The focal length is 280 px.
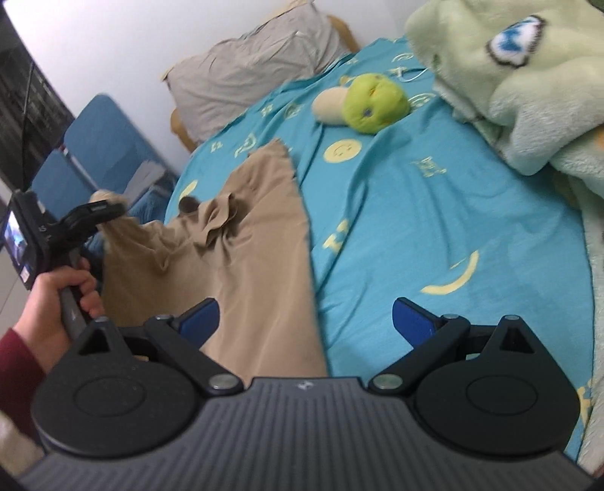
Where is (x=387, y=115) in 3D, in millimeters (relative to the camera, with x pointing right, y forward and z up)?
(136, 436, 203)

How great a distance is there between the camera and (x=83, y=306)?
0.227m

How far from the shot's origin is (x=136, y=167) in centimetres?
118.2

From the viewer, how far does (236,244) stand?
39.3 cm

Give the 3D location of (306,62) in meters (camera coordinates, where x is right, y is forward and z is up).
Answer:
(-0.003, 0.875, 0.616)

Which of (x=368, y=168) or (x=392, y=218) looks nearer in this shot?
(x=392, y=218)

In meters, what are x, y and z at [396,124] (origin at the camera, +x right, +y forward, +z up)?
(0.147, 0.420, 0.181)

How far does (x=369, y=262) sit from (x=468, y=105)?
24.2cm

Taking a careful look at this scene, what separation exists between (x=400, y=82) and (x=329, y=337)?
0.577 m

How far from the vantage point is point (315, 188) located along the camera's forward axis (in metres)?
0.421

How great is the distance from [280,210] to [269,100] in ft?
2.141

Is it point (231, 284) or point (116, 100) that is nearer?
point (231, 284)

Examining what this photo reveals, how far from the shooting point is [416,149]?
38.8cm

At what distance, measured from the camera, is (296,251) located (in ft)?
1.048

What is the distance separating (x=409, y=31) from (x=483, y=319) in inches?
14.69

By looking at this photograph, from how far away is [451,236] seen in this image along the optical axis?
26.0 cm

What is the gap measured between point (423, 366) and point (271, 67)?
104.2cm

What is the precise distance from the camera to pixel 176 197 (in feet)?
2.459

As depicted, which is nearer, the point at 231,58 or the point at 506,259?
the point at 506,259

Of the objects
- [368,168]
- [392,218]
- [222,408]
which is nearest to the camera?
[222,408]

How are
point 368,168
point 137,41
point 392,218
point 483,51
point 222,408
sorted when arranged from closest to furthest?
point 222,408, point 483,51, point 392,218, point 368,168, point 137,41

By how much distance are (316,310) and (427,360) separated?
0.652 feet

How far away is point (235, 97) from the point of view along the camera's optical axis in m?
0.910
